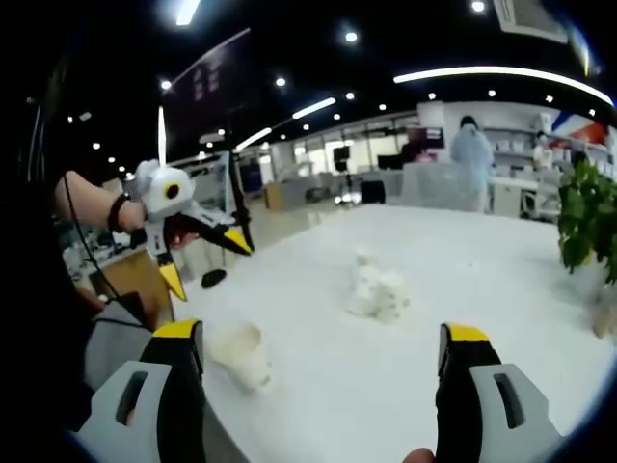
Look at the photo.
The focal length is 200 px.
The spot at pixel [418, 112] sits 13.2 ft from the camera.
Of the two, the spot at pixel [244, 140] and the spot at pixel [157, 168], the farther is the spot at pixel [244, 140].
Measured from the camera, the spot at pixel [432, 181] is 3.3 ft away.
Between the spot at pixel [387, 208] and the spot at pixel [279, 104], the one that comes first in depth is the spot at pixel [387, 208].
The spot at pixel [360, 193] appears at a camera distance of 15.8 ft.
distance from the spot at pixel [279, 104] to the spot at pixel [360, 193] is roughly 9.6 ft
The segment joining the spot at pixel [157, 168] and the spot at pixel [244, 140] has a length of 20.2 ft.
